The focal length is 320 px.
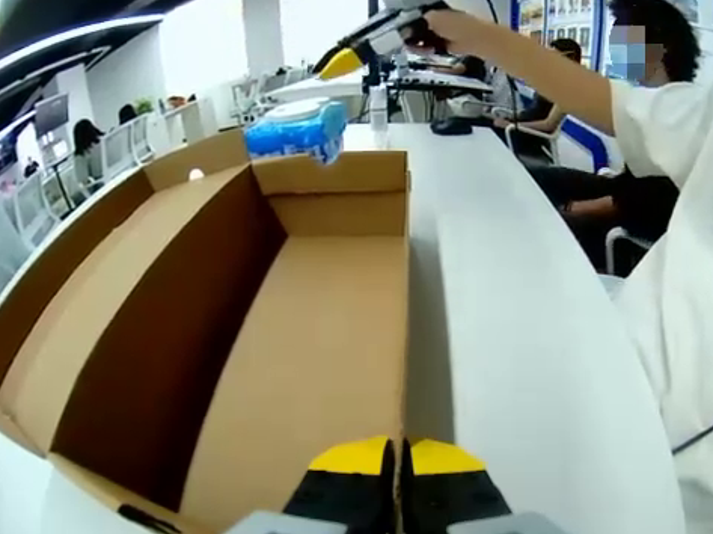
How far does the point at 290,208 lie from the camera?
0.318 m

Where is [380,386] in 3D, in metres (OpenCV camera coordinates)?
(0.014, 0.075, 0.188)

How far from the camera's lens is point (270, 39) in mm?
3543

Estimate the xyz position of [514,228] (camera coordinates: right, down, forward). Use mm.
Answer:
(178, -47, 328)

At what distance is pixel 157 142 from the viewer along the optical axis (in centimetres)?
328.0

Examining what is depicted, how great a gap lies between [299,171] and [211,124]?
4.816 meters

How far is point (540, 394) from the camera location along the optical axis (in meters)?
0.172

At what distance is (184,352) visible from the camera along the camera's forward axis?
189 millimetres

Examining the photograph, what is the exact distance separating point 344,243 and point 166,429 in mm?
232

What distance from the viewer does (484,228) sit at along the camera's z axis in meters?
0.332

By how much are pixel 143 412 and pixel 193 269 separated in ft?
0.346

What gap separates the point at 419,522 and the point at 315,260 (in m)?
0.261

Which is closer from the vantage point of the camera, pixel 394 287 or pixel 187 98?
pixel 394 287

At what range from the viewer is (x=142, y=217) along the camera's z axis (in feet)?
0.844

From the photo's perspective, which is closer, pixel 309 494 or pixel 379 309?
pixel 309 494

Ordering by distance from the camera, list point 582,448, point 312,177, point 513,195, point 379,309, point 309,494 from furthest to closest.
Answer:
point 513,195, point 312,177, point 379,309, point 582,448, point 309,494

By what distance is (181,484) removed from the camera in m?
0.139

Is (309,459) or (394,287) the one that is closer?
(309,459)

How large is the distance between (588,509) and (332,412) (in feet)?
0.560

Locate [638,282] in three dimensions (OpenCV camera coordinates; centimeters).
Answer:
(30.1, 0.7, 24.1)

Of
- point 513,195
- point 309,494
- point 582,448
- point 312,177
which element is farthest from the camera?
point 513,195

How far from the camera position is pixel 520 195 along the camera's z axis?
0.395m

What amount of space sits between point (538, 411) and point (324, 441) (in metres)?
0.136
